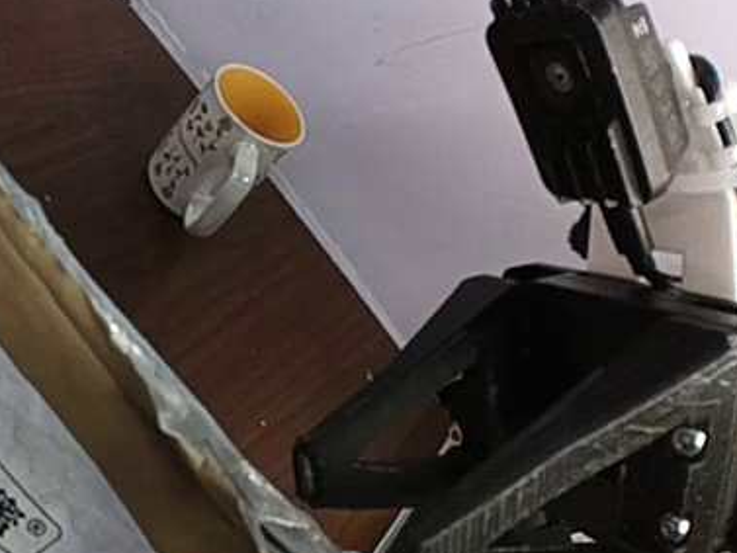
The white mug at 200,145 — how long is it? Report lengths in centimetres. 13.9
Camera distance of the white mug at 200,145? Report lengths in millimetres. 505
